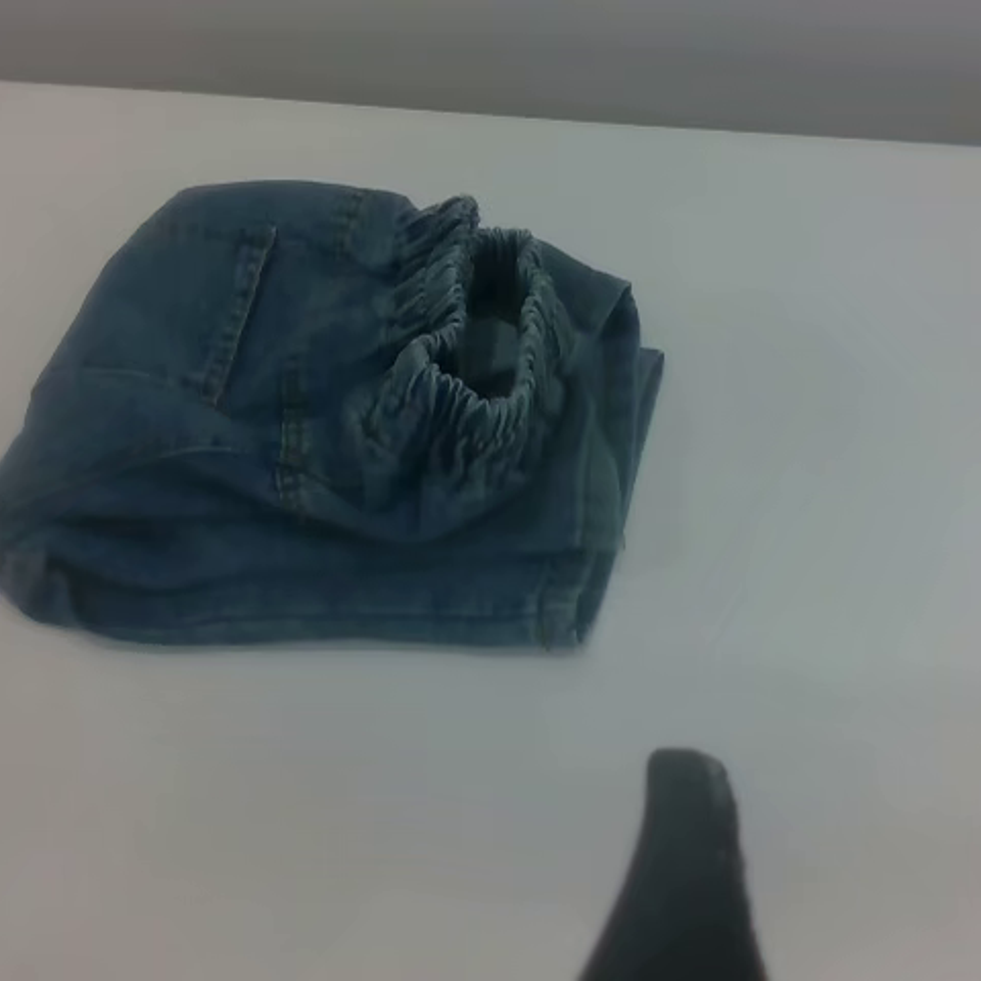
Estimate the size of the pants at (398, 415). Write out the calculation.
Real size ~ 27.5 cm
Edge pixels: (27, 410), (648, 420)
Size in pixels = sqrt((648 - 27)**2 + (420 - 410)**2) = 621 px
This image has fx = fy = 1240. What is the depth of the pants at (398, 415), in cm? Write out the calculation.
Distance = focal length * real size / size in pixels = 1240 * 27.5 / 621 = 54.9 cm
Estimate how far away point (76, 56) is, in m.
0.86
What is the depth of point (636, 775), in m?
0.46
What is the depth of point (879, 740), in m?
0.47
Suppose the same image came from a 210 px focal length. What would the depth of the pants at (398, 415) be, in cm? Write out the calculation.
Distance = focal length * real size / size in pixels = 210 * 27.5 / 621 = 9.3 cm
